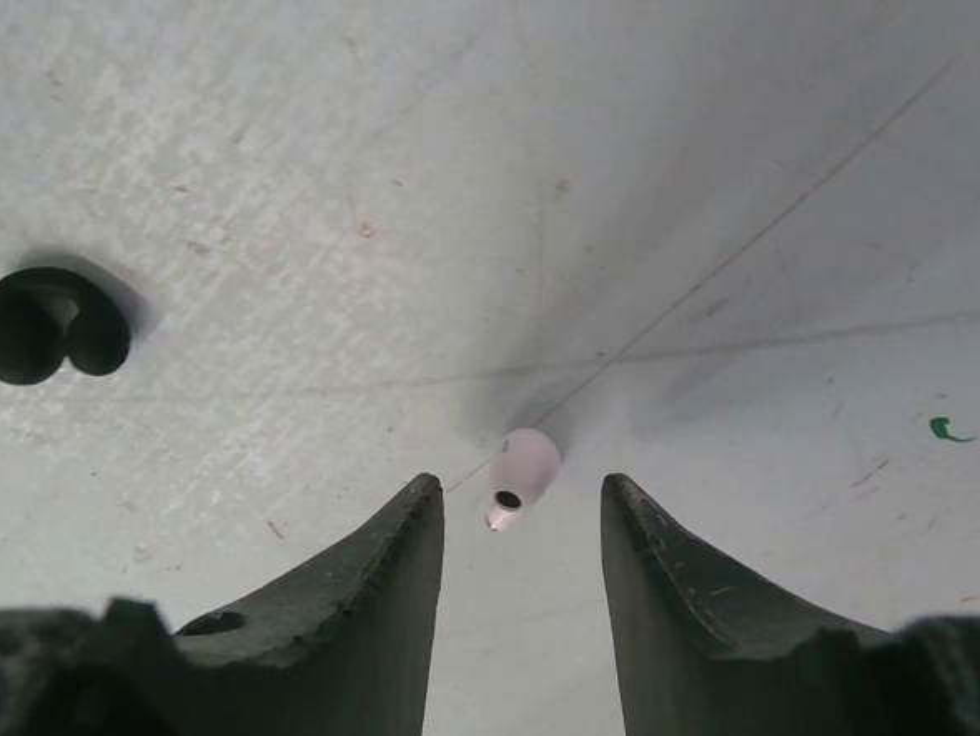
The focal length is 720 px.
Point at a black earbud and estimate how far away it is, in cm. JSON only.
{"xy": [29, 332], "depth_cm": 13.7}
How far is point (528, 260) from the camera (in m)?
0.137
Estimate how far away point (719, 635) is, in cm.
6.8
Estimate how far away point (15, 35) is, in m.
0.115
